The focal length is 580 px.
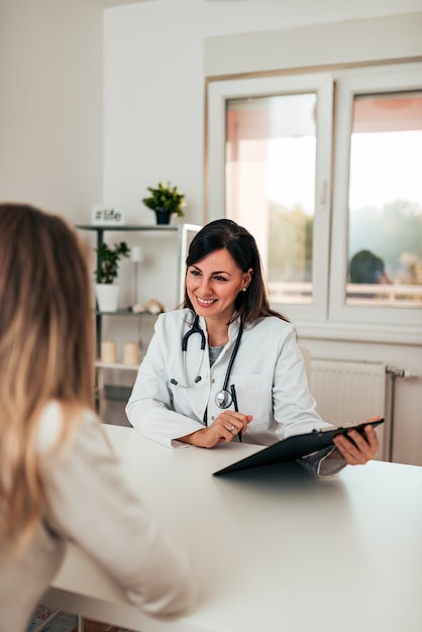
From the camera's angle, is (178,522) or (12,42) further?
(12,42)

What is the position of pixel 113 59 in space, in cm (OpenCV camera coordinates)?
(-56, -147, 334)

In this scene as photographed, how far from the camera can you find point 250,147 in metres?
3.20

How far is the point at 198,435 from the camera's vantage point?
146 cm

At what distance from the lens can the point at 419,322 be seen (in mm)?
2900

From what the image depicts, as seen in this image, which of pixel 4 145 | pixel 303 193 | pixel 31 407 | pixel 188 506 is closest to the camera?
pixel 31 407

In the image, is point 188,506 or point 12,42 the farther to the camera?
point 12,42

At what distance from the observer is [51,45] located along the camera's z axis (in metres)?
2.92

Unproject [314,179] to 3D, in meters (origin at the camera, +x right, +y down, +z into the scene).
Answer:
(0.54, -0.72, 3.06)

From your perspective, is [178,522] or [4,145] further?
[4,145]

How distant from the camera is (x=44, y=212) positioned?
0.68m

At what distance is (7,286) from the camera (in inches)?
24.6

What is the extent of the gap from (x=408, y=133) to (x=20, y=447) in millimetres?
2801

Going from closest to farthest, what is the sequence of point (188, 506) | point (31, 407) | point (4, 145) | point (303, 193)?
point (31, 407) → point (188, 506) → point (4, 145) → point (303, 193)

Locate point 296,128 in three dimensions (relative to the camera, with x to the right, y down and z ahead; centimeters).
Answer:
(45, -99, 309)

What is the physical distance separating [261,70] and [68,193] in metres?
1.19

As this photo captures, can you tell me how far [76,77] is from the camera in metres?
3.12

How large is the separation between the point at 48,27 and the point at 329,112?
1.45 m

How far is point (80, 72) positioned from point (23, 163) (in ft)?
2.44

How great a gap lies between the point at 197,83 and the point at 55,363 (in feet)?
9.35

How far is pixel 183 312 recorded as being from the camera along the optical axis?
1.86 meters

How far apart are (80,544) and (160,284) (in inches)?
108

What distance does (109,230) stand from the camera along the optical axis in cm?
330
